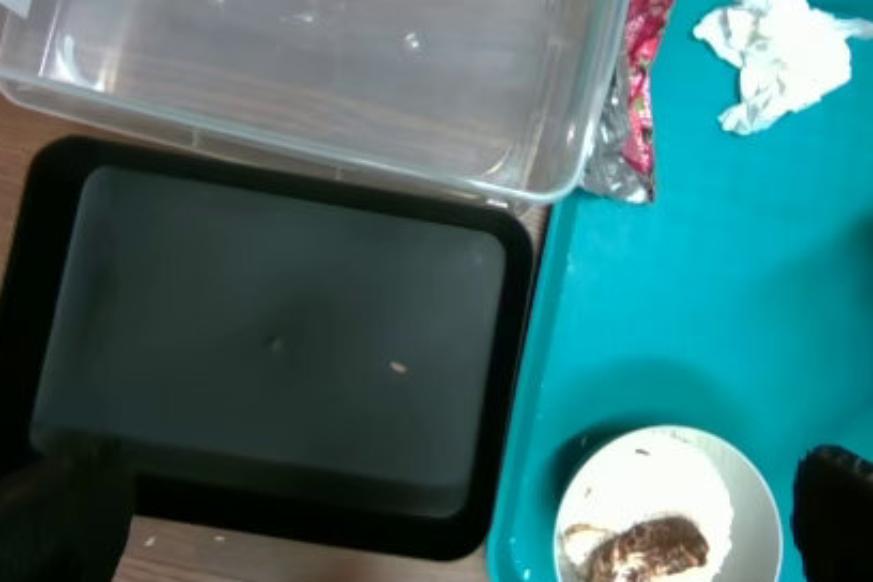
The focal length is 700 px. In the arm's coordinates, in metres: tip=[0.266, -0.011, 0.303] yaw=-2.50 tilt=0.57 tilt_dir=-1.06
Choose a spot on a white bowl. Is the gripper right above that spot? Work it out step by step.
White bowl: at (623, 463)
Spot straight below the gripper: (419, 341)
Gap right in the picture: about 0.116 m
Gap up in the picture: about -0.068 m
Picture right, in the arm's axes = (cos(yaw), sin(yaw)) = (cos(-2.50), sin(-2.50)) = (-0.801, -0.598)
Picture up, in the arm's axes = (-sin(yaw), cos(yaw)) = (0.598, -0.801)
Move = gap right * picture right + gap up * picture up = 0.116 * (-0.801, -0.598) + (-0.068) * (0.598, -0.801) = (-0.134, -0.015) m
Goal = tip + move = (0.266, -0.011) + (-0.134, -0.015) = (0.132, -0.026) m
Distance to move = sqrt((-0.134)^2 + (-0.015)^2) = 0.135 m
Lined up (within 0.02 m)? 0.135 >= 0.02, so no
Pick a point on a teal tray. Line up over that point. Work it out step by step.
Teal tray: at (737, 307)
Spot straight below the gripper: (419, 341)
Gap right in the picture: about 0.190 m
Gap up in the picture: about 0.020 m
Picture right, in the arm's axes = (cos(yaw), sin(yaw)) = (cos(-2.50), sin(-2.50)) = (-0.801, -0.598)
Picture up, in the arm's axes = (-sin(yaw), cos(yaw)) = (0.598, -0.801)
Move = gap right * picture right + gap up * picture up = 0.190 * (-0.801, -0.598) + 0.020 * (0.598, -0.801) = (-0.140, -0.130) m
Goal = tip + move = (0.266, -0.011) + (-0.140, -0.130) = (0.126, -0.141) m
Distance to move = sqrt((-0.140)^2 + (-0.130)^2) = 0.191 m
Lined up already (within 0.02 m)? 0.191 >= 0.02, so no
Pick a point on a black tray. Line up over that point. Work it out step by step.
Black tray: at (262, 319)
Spot straight below the gripper: (419, 341)
Gap right in the picture: about -0.090 m
Gap up in the picture: about 0.011 m
Picture right, in the arm's axes = (cos(yaw), sin(yaw)) = (cos(-2.50), sin(-2.50)) = (-0.801, -0.598)
Picture up, in the arm's axes = (-sin(yaw), cos(yaw)) = (0.598, -0.801)
Move = gap right * picture right + gap up * picture up = -0.090 * (-0.801, -0.598) + 0.011 * (0.598, -0.801) = (0.079, 0.045) m
Goal = tip + move = (0.266, -0.011) + (0.079, 0.045) = (0.345, 0.034) m
Distance to move = sqrt(0.079^2 + 0.045^2) = 0.091 m
Lined up already (within 0.02 m)? 0.091 >= 0.02, so no
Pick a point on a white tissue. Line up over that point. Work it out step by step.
White tissue: at (779, 39)
Spot straight below the gripper: (419, 341)
Gap right in the picture: about 0.206 m
Gap up in the picture: about 0.176 m
Picture right, in the arm's axes = (cos(yaw), sin(yaw)) = (cos(-2.50), sin(-2.50)) = (-0.801, -0.598)
Picture up, in the arm's axes = (-sin(yaw), cos(yaw)) = (0.598, -0.801)
Move = gap right * picture right + gap up * picture up = 0.206 * (-0.801, -0.598) + 0.176 * (0.598, -0.801) = (-0.060, -0.264) m
Goal = tip + move = (0.266, -0.011) + (-0.060, -0.264) = (0.206, -0.275) m
Distance to move = sqrt((-0.060)^2 + (-0.264)^2) = 0.271 m
Lined up already (within 0.02 m)? 0.271 >= 0.02, so no
